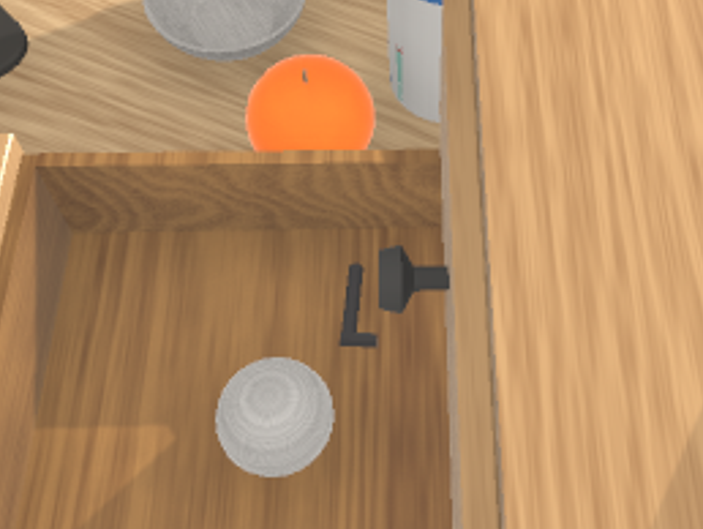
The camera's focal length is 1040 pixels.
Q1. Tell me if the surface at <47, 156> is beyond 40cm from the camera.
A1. Yes

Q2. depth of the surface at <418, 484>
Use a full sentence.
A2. From where the picture was taken, the surface at <418, 484> is about 53.6cm away.

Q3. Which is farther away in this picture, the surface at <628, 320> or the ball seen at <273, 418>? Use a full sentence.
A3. Between the surface at <628, 320> and the ball seen at <273, 418>, the more distant from the lens is the ball seen at <273, 418>.

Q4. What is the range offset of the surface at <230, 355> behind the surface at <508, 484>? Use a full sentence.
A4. How much farther the surface at <230, 355> is than the surface at <508, 484> from the camera: 25.2cm.

